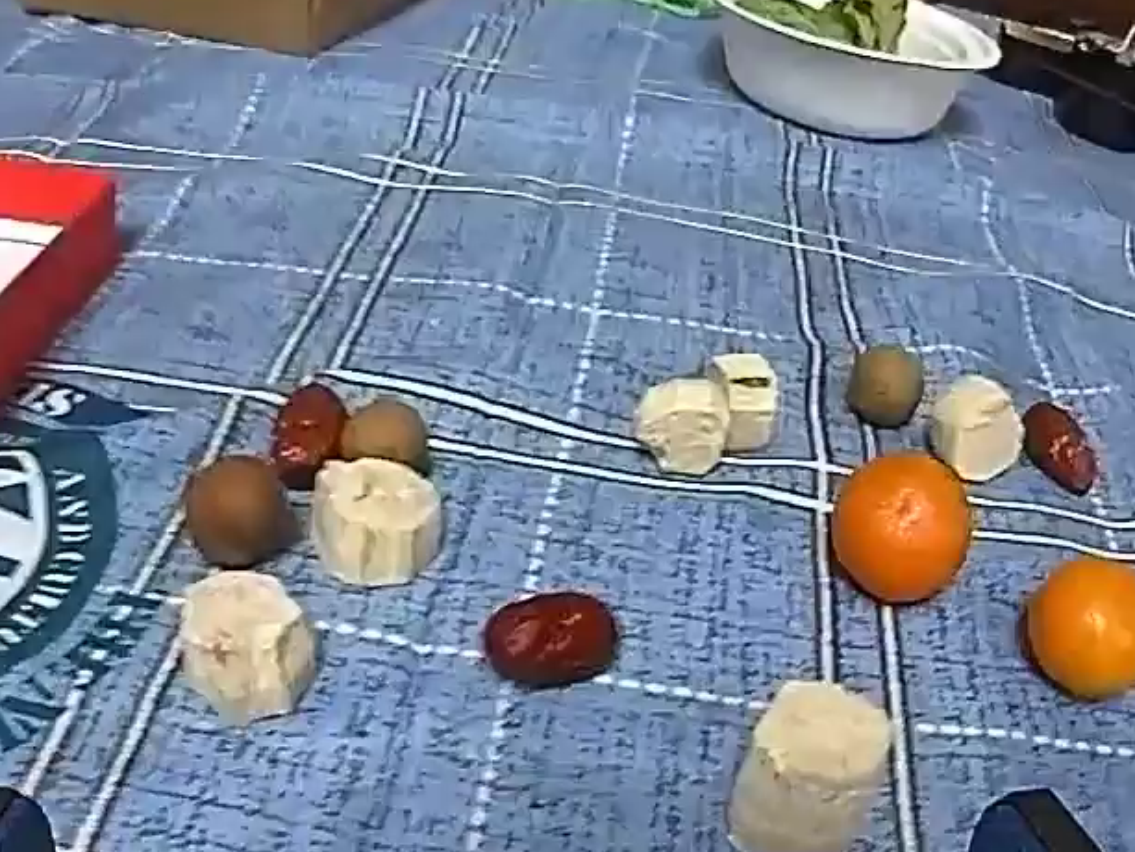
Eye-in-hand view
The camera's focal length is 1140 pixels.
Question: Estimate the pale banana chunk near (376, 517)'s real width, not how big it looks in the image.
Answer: 1.1 inches

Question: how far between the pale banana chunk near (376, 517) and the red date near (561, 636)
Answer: 2.0 inches

